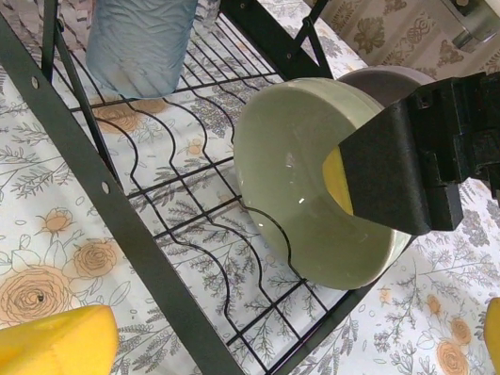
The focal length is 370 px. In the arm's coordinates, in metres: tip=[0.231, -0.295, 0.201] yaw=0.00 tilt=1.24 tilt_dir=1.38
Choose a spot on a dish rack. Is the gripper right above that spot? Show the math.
Dish rack: at (247, 317)
Where the gripper would land: below the picture
Offset right in the picture ~ 0.053 m
Offset up in the picture ~ 0.079 m
Picture right, in the arm's axes = (cos(yaw), sin(yaw)) = (cos(0.00), sin(0.00)) = (1.000, 0.000)
Picture up, in the arm's axes = (-sin(yaw), cos(yaw)) = (0.000, 1.000)
Move = offset right * picture right + offset up * picture up = 0.053 * (1.000, 0.000) + 0.079 * (0.000, 1.000) = (0.053, 0.079) m
New position = tip + move = (0.231, -0.295) + (0.053, 0.079) = (0.284, -0.216) m
Length of the move = sqrt(0.053**2 + 0.079**2) = 0.095 m
Lined up (within 0.02 m)? 0.095 >= 0.02, so no
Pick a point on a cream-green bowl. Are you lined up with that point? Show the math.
Cream-green bowl: at (289, 127)
Where the gripper would land: below the picture
Offset right in the picture ~ 0.038 m
Offset up in the picture ~ 0.187 m
Picture right, in the arm's axes = (cos(yaw), sin(yaw)) = (cos(0.00), sin(0.00)) = (1.000, 0.000)
Picture up, in the arm's axes = (-sin(yaw), cos(yaw)) = (0.000, 1.000)
Move = offset right * picture right + offset up * picture up = 0.038 * (1.000, 0.000) + 0.187 * (0.000, 1.000) = (0.038, 0.187) m
New position = tip + move = (0.231, -0.295) + (0.038, 0.187) = (0.269, -0.108) m
Length of the move = sqrt(0.038**2 + 0.187**2) = 0.191 m
Lined up (within 0.02 m)? 0.191 >= 0.02, so no
